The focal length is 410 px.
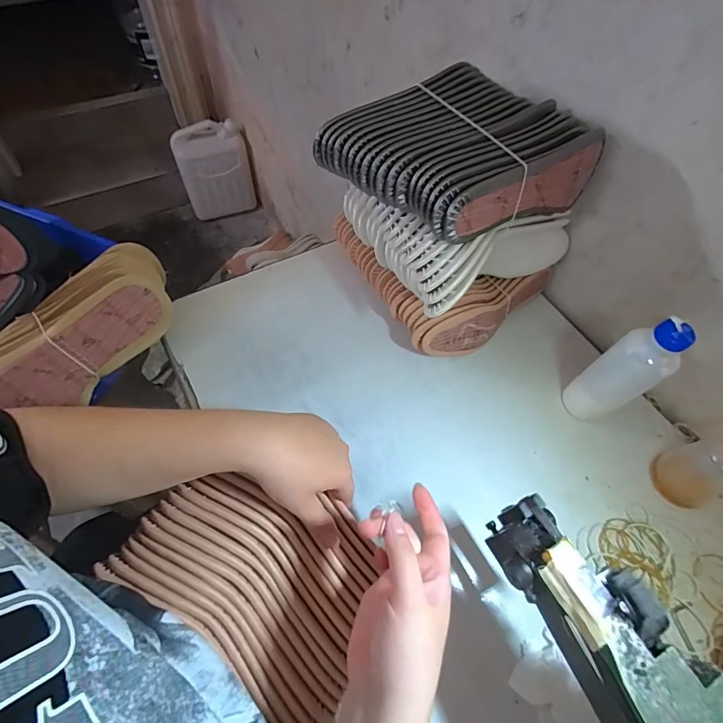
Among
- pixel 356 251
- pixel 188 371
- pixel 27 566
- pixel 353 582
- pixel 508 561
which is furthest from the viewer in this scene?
pixel 356 251

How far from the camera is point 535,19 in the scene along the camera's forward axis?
46.7cm

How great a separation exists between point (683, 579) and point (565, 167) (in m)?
0.442

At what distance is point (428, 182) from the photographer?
38.0cm

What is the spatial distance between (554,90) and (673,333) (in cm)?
31.2

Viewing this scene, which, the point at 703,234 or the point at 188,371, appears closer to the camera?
the point at 703,234

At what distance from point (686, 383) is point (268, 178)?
4.746 feet

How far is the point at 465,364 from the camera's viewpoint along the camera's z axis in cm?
56.0

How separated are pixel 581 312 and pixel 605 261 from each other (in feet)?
0.274

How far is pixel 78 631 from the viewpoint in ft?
0.747

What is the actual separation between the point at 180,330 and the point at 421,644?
467 mm

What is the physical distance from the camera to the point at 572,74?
458 millimetres

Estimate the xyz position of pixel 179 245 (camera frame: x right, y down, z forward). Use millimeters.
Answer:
(-710, -452, 1607)

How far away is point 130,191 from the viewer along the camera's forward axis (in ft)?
5.454

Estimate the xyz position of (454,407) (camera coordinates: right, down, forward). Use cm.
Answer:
(12.0, 6.0, 53.0)

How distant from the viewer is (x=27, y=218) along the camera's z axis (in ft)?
2.129

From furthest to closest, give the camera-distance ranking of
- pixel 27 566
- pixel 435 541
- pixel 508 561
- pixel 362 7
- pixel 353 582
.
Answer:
1. pixel 362 7
2. pixel 353 582
3. pixel 435 541
4. pixel 508 561
5. pixel 27 566

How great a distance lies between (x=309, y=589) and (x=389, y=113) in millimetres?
462

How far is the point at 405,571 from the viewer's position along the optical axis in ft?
0.948

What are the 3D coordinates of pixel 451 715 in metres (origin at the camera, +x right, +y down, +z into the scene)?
(0.083, 0.326, 0.380)

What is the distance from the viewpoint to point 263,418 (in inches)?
13.98

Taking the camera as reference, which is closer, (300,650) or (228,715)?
(228,715)
